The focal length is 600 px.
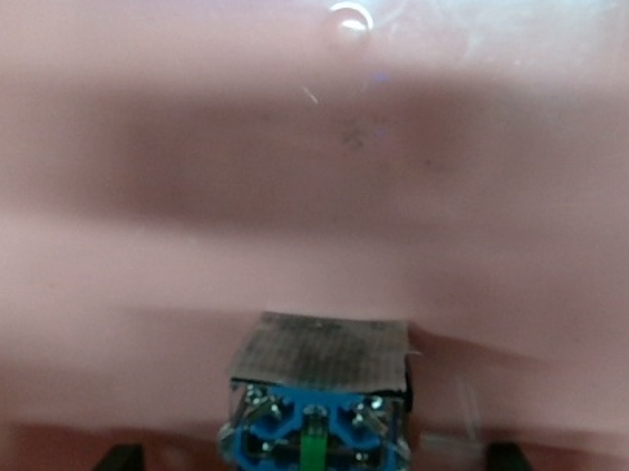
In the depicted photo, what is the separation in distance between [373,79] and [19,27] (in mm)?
78

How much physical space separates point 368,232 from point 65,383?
0.292 feet

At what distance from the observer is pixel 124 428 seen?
0.16m

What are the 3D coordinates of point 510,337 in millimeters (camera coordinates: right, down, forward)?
(46, 24, 138)

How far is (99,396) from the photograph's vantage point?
6.23 inches

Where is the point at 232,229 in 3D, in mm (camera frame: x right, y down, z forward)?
(-19, -1, 141)

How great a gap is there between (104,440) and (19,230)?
0.06 metres

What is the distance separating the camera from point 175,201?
0.14 m

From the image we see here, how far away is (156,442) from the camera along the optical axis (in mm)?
160

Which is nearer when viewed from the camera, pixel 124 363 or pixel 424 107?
pixel 424 107

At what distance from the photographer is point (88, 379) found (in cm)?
15.7

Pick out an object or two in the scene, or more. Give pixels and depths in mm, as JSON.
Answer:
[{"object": "button", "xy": [317, 468], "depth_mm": 118}, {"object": "pink tray", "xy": [507, 182], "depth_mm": 128}]

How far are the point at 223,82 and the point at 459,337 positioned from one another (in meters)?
0.08

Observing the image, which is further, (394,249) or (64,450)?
(64,450)

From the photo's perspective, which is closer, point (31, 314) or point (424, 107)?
point (424, 107)

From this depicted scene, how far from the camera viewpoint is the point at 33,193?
5.71 inches

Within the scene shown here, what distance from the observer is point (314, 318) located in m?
0.14

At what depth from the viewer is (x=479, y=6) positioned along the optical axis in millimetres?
120
